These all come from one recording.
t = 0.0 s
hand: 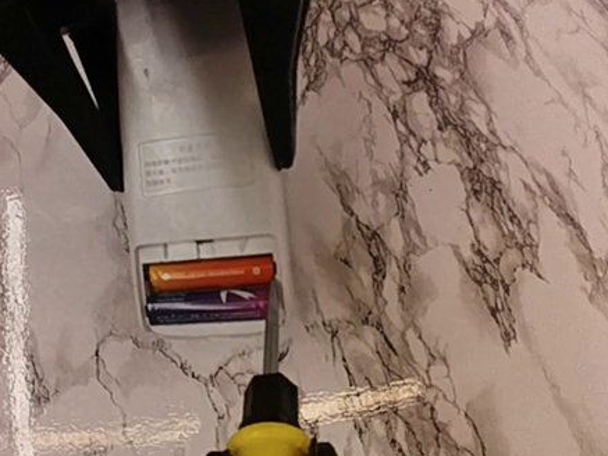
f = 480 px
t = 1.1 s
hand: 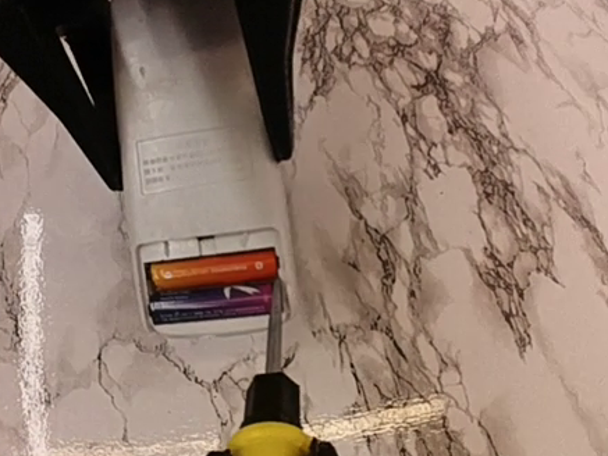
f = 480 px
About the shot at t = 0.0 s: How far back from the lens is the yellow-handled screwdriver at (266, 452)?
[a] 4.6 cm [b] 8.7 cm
[b]
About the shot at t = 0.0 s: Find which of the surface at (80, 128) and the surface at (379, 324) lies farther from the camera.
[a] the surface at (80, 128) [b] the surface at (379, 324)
[b]
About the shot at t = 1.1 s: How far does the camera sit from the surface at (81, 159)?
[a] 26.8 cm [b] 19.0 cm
[a]
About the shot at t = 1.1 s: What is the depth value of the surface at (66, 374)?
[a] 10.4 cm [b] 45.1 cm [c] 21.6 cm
[c]
